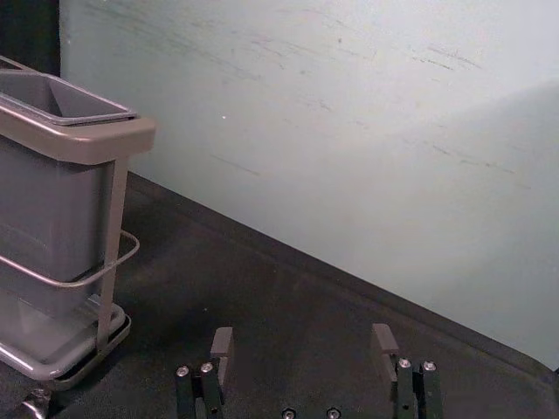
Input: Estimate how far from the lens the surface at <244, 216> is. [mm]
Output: 802 mm.
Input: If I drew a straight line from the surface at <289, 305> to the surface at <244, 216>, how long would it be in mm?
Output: About 475 mm.
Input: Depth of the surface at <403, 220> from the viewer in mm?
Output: I'd estimate 686 mm.
